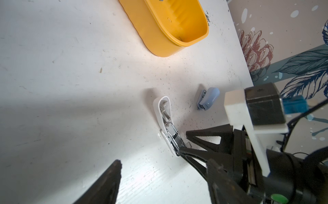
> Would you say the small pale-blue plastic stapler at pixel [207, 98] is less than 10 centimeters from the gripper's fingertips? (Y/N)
N
